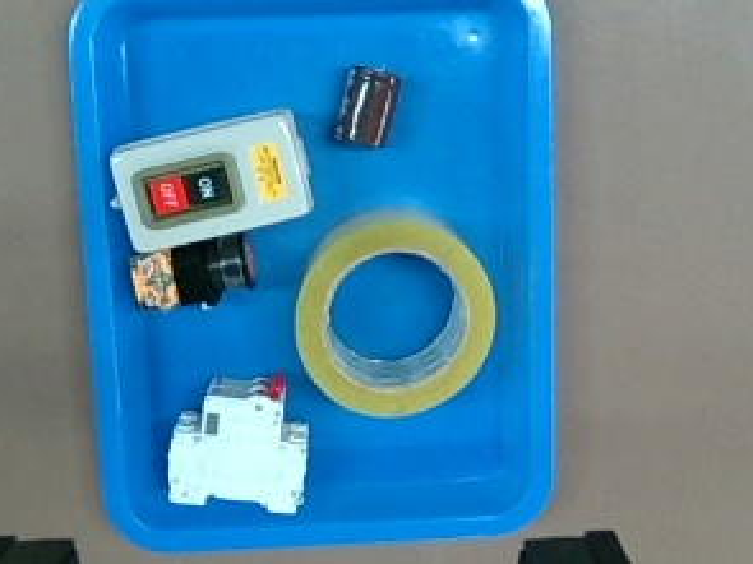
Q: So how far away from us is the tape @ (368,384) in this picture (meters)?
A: 0.56 m
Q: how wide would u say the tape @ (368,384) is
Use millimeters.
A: 108 mm
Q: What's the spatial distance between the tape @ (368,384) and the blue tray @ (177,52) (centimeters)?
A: 22 cm
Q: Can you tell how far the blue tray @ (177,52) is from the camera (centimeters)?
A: 56 cm
